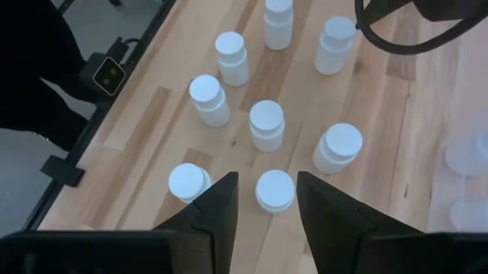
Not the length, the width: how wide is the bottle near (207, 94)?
Just about 3.8 cm.
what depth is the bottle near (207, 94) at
Close to 28.0 cm.
